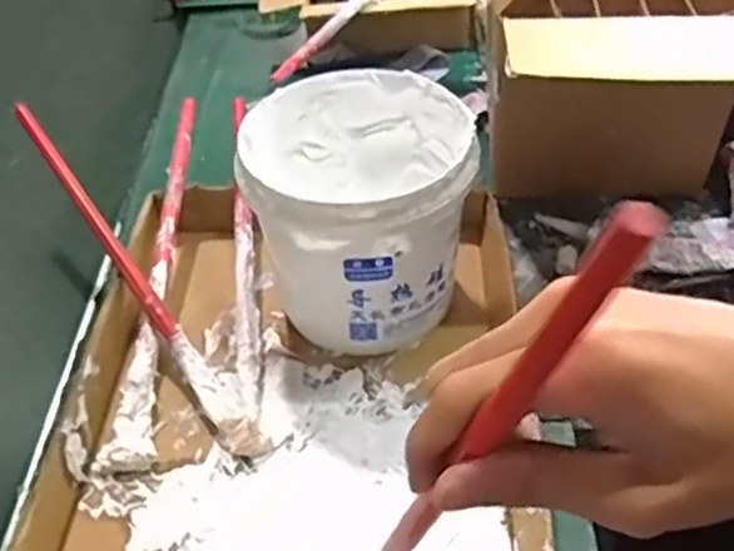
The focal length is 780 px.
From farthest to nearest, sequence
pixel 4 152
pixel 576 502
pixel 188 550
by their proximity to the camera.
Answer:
pixel 4 152, pixel 188 550, pixel 576 502

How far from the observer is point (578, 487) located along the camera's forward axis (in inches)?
8.53

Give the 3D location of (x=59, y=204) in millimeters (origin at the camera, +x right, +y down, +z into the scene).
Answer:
(-509, -117, 1299)

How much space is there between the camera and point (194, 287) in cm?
51.7

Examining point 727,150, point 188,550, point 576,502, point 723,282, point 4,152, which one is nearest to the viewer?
point 576,502

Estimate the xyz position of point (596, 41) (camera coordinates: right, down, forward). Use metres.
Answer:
(0.125, -0.127, 0.427)

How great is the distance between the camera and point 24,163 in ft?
4.195

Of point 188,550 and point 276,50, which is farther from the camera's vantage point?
point 276,50

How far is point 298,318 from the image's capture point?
0.465m

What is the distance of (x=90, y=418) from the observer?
1.349 ft

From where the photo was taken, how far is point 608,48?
427 millimetres

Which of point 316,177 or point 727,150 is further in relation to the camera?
point 727,150

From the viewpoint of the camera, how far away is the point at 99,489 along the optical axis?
400 millimetres

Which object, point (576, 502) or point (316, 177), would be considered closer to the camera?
point (576, 502)

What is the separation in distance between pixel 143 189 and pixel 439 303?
0.279 metres

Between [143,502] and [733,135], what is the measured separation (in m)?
0.429

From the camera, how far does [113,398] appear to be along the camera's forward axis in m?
0.426

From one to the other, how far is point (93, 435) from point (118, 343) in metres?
0.055

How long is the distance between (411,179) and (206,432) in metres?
0.187

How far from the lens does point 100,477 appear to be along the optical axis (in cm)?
40.3

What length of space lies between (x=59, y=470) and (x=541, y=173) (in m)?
0.343

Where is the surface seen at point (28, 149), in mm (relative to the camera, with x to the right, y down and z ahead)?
(-561, -208, 1299)

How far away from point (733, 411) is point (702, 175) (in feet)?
1.141
